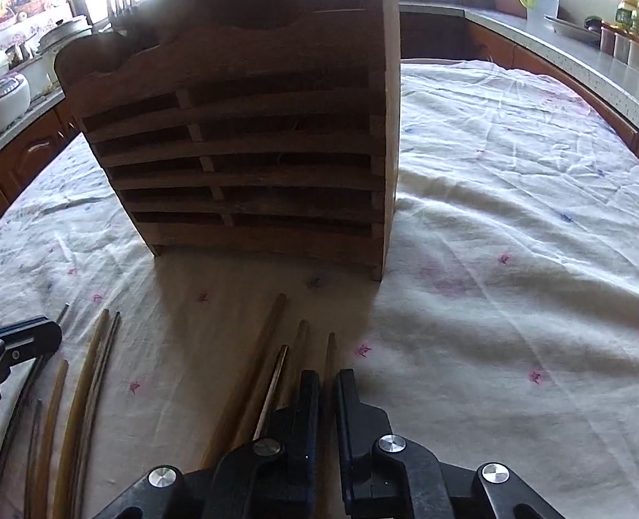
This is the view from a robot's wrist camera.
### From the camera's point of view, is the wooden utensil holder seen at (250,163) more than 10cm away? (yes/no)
yes

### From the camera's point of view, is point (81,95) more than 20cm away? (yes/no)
no

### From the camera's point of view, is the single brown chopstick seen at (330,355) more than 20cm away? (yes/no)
no

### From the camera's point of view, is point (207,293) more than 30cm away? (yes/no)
no

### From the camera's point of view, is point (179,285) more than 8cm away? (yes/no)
yes

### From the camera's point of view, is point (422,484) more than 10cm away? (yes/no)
no

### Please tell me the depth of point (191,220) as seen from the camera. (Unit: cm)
16.4

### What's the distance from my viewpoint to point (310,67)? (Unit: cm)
9.4

